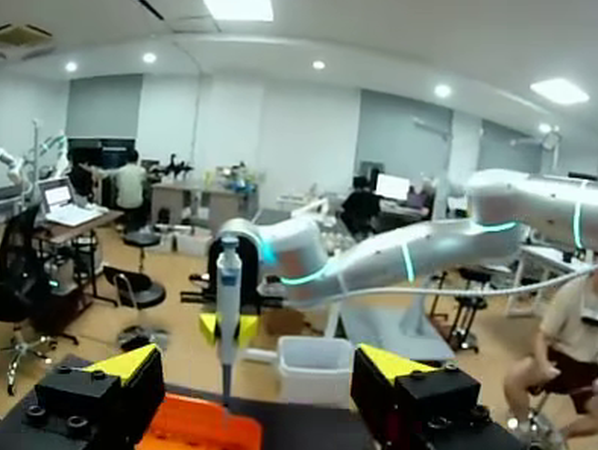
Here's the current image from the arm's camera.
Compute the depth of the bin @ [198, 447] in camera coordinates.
0.44 m

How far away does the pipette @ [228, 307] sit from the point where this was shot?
0.32 m

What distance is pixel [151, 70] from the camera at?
4.49 m

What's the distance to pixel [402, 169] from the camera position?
5.29 m

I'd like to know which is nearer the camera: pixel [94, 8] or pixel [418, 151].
Pixel [94, 8]

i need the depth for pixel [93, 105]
4.76 m

